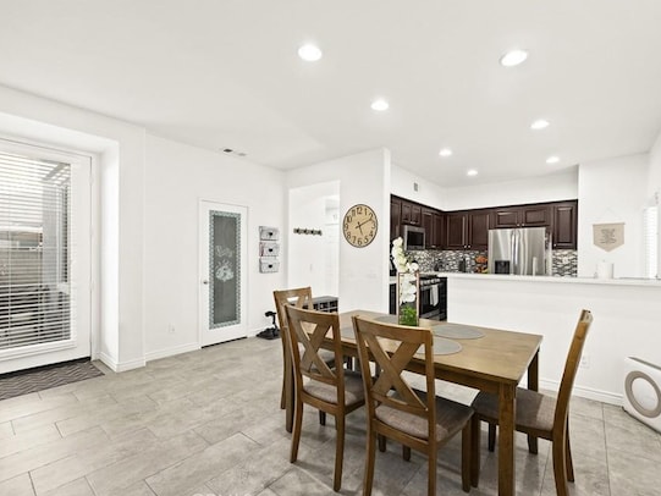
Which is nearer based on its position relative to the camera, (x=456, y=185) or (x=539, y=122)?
(x=539, y=122)

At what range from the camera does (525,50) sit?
215 cm

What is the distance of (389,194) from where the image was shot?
4.32 metres

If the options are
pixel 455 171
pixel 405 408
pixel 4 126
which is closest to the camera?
pixel 405 408

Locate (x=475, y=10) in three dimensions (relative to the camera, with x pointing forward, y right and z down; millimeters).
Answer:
(1825, 848, -1377)

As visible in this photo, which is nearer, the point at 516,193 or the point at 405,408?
the point at 405,408

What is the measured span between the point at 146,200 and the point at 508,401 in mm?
4230

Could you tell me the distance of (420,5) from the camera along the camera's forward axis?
1819 mm

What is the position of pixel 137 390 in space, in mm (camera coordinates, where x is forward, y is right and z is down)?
(3145, -1804, 1342)

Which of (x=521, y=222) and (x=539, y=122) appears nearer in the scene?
(x=539, y=122)

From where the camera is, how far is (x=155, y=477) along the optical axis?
76.3 inches

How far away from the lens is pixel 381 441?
214 centimetres

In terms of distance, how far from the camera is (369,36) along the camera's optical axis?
210cm

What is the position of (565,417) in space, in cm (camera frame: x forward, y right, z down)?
(147, 113, 81)

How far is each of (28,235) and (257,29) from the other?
131 inches

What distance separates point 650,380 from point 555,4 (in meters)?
2.66

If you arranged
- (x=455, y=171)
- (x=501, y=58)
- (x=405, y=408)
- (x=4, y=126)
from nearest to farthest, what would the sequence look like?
(x=405, y=408), (x=501, y=58), (x=4, y=126), (x=455, y=171)

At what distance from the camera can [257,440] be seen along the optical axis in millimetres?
2276

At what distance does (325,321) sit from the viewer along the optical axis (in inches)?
71.6

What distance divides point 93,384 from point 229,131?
9.81 feet

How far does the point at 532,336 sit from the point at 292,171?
4.36 meters

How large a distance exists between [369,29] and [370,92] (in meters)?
0.79

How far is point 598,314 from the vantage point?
2.73 m
